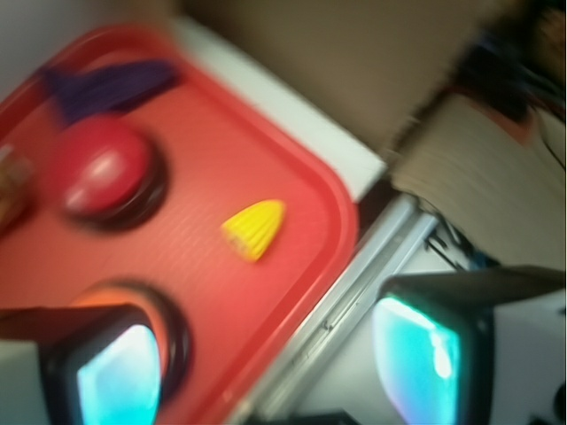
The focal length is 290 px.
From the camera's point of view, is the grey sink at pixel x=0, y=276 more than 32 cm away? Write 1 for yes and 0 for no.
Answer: There isn't a grey sink in this view.
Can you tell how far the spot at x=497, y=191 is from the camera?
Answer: 21 cm.
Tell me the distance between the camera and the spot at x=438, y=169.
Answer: 21 cm.
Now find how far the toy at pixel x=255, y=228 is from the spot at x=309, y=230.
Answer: 5 cm.
